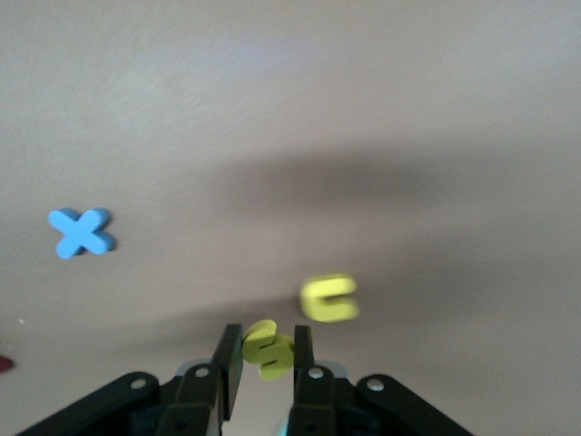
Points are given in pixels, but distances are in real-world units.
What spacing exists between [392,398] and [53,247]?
172mm

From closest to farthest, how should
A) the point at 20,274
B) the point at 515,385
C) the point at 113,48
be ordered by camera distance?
1. the point at 113,48
2. the point at 20,274
3. the point at 515,385

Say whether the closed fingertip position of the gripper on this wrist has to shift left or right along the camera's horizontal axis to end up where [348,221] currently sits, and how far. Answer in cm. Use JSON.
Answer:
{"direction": "right", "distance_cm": 3.9}

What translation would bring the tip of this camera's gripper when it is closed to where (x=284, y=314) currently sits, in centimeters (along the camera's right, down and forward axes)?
(0.6, -0.8, 2.5)

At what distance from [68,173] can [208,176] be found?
67 millimetres

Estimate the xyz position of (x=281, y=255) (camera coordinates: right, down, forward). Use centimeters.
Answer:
(-0.6, 1.9, 18.1)

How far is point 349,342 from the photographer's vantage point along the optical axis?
19.4 cm

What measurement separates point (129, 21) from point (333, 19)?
0.300 ft

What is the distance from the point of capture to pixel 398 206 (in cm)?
17.8

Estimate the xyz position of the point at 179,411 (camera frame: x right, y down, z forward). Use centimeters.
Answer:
(-3.0, 5.1, 9.3)

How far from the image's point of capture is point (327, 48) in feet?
0.526

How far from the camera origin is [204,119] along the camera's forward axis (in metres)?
0.165

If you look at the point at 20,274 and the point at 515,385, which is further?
the point at 515,385

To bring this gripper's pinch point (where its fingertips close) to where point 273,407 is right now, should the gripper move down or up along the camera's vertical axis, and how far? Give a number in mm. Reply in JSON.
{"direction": "down", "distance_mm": 49}

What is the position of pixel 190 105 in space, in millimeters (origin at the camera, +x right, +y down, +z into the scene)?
(-48, -53, 164)

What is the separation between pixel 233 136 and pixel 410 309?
0.426 ft

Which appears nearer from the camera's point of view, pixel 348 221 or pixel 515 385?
pixel 348 221

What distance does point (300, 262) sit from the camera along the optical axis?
0.599 ft

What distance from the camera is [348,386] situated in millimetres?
118

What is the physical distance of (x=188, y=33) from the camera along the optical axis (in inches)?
6.18

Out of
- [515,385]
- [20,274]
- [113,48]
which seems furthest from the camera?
[515,385]

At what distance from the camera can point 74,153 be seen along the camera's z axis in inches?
6.56

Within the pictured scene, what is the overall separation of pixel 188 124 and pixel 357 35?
88mm

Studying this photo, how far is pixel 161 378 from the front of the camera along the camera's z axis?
0.640 ft

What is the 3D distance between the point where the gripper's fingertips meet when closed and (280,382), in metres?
0.048

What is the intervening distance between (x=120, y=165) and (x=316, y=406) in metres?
0.139
